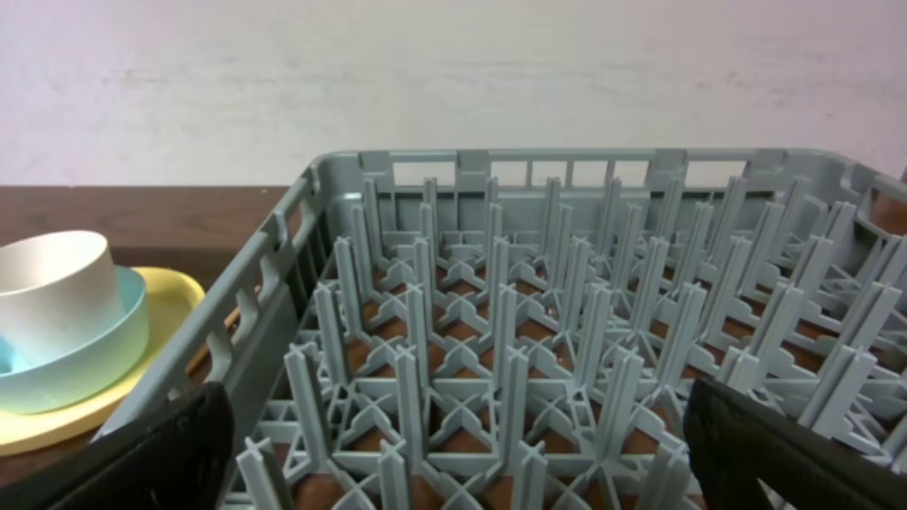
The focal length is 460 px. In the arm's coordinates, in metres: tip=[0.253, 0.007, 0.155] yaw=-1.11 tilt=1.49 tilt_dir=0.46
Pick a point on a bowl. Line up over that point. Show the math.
Bowl: pixel (43, 387)
Spot straight below the gripper: below the picture
Offset right in the picture ≈ -0.254 m
Offset up in the picture ≈ 0.135 m
Picture right, in the arm's axes = (cos(yaw), sin(yaw)) = (cos(-1.11), sin(-1.11)) = (0.445, -0.896)
Picture up, in the arm's axes = (-sin(yaw), cos(yaw)) = (0.896, 0.445)
Move = offset right × picture right + offset up × picture up = -0.254 × (0.445, -0.896) + 0.135 × (0.896, 0.445) = (0.008, 0.288) m
Goal = tip + move = (0.253, 0.007) + (0.008, 0.288) = (0.261, 0.295) m
Length of the move = √(0.008² + 0.288²) = 0.288 m
Lined up already (within 0.02 m)? 0.288 ≥ 0.02, so no
